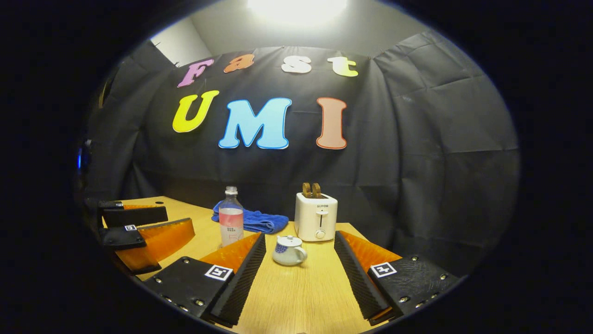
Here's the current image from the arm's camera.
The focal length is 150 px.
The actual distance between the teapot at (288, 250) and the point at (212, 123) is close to 28.9 in.
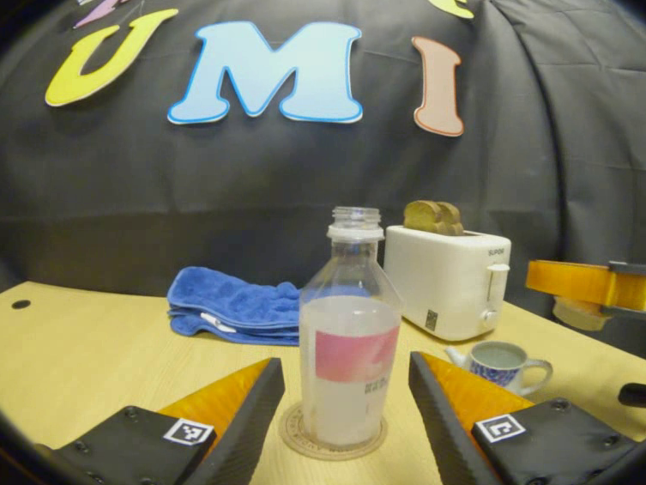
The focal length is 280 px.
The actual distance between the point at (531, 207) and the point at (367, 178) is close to 17.8 in.
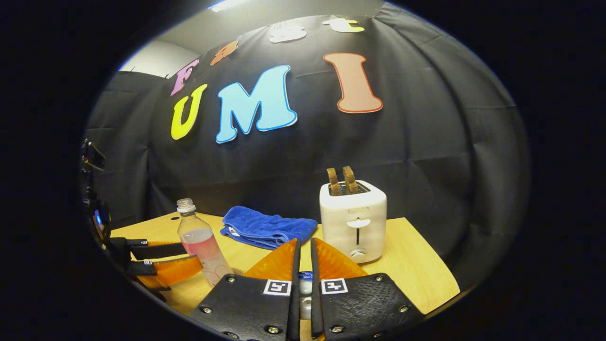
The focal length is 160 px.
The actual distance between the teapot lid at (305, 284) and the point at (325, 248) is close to 2.0 in.
